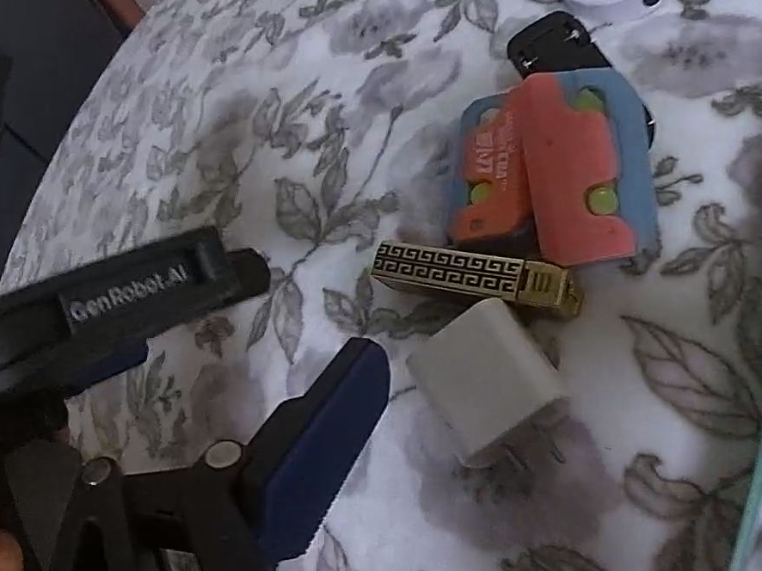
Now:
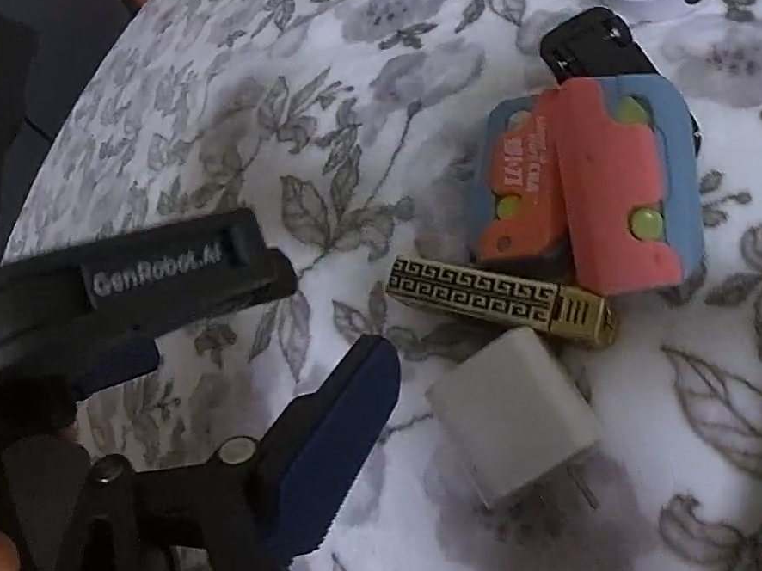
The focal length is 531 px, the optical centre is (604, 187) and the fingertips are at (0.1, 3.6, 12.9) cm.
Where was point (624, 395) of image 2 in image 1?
[588, 360]
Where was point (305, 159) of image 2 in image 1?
[297, 162]
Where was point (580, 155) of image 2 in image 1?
[541, 141]
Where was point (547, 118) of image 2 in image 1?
[514, 112]
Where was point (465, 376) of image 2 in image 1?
[441, 343]
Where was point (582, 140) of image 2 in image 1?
[543, 128]
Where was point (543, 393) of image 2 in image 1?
[511, 357]
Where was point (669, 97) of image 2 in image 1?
[621, 88]
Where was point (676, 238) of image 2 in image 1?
[630, 214]
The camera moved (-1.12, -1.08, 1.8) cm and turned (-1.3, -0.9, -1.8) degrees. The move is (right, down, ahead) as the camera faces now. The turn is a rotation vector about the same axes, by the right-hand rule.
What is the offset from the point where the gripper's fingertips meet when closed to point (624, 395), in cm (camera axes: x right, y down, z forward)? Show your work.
Match in image 1: (588, 360)
Lens distortion: too large to triangulate
Depth: about 16.3 cm
Right of the camera: about 0.7 cm
Down from the camera: about 6.8 cm
Offset = (right, down, depth) - fingertips = (0.7, 6.8, 16.3) - (0.1, 3.6, 12.9) = (0.6, 3.2, 3.4) cm
Between the fingers? no
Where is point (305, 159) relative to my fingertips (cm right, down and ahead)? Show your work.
Match in image 1: (297, 162)
Lens distortion: too large to triangulate
Depth: about 24.9 cm
Right of the camera: about -15.8 cm
Down from the camera: about -1.5 cm
Offset = (right, down, depth) - fingertips = (-15.8, -1.5, 24.9) - (0.1, 3.6, 12.9) = (-15.9, -5.1, 12.0) cm
Between the fingers? no
